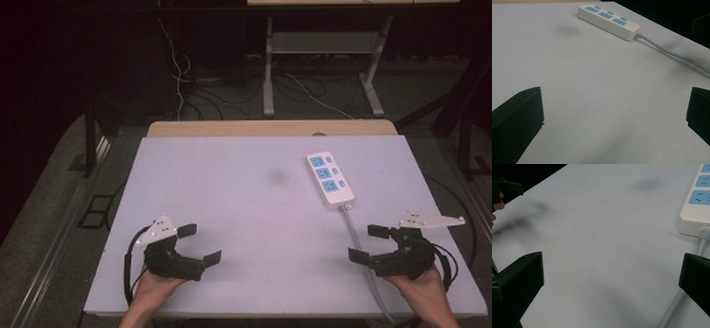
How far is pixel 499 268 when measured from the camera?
0.940ft

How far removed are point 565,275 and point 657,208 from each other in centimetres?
19.4

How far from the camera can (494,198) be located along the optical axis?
32.1 centimetres

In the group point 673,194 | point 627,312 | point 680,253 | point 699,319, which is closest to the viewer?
point 699,319

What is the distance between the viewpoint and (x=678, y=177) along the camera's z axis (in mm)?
305

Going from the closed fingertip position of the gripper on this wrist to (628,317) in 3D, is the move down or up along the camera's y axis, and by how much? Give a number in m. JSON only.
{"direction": "down", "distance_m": 0.072}

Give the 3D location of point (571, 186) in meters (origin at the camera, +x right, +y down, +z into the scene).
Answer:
(-0.089, -0.176, 0.438)

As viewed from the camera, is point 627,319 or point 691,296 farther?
point 627,319

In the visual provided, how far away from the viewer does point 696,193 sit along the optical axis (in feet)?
0.72

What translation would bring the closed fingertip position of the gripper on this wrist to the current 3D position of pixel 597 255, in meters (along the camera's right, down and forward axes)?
(-0.010, 0.008, 0.123)

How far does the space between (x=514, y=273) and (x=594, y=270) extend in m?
0.16

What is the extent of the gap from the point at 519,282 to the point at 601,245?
0.18m

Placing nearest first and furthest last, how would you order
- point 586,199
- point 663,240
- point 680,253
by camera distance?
point 680,253
point 663,240
point 586,199

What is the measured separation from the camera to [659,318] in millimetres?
155

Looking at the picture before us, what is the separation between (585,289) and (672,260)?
0.12 m

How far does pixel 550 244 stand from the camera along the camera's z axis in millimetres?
291

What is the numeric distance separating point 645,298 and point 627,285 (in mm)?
26

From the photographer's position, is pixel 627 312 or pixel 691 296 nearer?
pixel 691 296

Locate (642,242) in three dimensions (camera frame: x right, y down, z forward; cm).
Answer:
(6.3, -0.5, 22.5)

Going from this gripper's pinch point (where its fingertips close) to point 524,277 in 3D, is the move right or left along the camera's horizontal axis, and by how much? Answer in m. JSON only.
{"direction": "left", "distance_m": 0.042}

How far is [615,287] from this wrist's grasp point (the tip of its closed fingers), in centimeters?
9.3

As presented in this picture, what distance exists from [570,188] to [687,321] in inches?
16.47

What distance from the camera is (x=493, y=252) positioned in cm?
33.2

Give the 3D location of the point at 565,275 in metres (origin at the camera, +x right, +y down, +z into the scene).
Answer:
(-0.055, 0.045, 0.228)

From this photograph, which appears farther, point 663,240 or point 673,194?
point 673,194

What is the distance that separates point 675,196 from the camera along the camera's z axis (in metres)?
0.27

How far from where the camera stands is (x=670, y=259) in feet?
0.64
